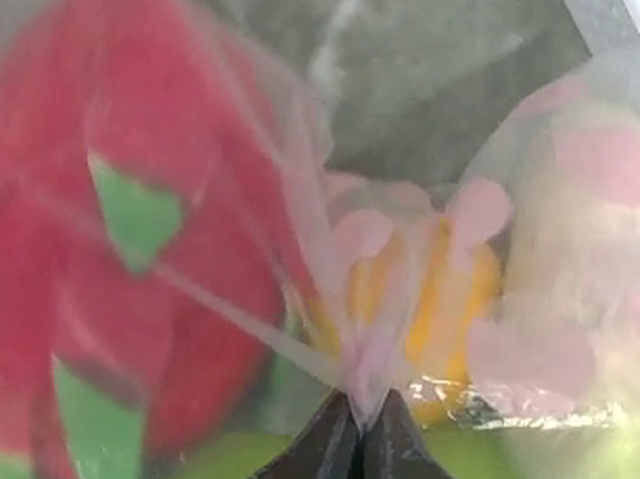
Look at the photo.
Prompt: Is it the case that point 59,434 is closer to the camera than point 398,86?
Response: yep

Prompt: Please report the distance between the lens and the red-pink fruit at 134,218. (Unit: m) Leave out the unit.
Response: 0.250

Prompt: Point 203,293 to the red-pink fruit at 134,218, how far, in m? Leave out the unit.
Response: 0.030

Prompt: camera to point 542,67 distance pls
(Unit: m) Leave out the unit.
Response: 0.326

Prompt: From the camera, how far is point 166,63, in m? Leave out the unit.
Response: 0.261

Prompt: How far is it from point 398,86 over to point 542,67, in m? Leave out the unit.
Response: 0.063

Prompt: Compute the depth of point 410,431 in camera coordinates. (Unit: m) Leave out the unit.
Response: 0.116

